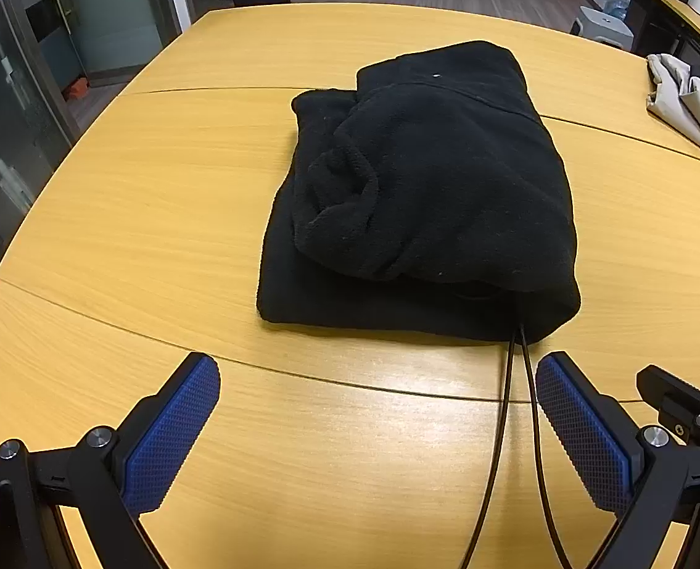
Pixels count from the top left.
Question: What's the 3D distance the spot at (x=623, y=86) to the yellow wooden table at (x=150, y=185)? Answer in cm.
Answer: 80.4

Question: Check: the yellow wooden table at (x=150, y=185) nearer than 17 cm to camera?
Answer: no

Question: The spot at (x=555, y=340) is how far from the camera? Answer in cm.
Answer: 29.9

